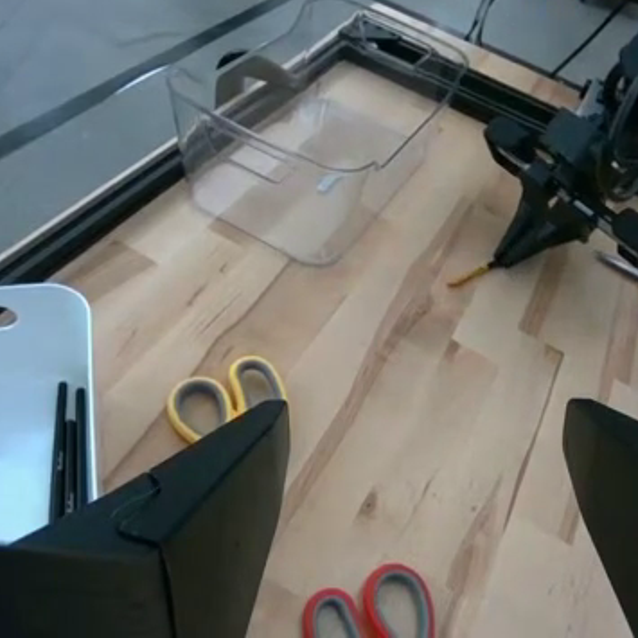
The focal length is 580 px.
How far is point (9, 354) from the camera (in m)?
0.34
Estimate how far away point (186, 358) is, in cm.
39.8
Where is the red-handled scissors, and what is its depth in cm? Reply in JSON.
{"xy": [331, 601], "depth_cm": 31.8}
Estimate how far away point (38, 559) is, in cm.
4.0
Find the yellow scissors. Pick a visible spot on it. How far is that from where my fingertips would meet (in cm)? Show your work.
Where the fingertips would meet: pixel (432, 422), depth ~ 11.0 cm
Yellow scissors: pixel (256, 380), depth ~ 39.7 cm
Forward = object depth - fingertip depth = 39.7 - 11.0 = 28.7 cm
Right of the fingertips ~ -9.4 cm
Down from the fingertips ~ 2.2 cm
Distance = sqrt(forward**2 + right**2 + down**2) = sqrt(28.7**2 + (-9.4)**2 + 2.2**2) = 30.3 cm
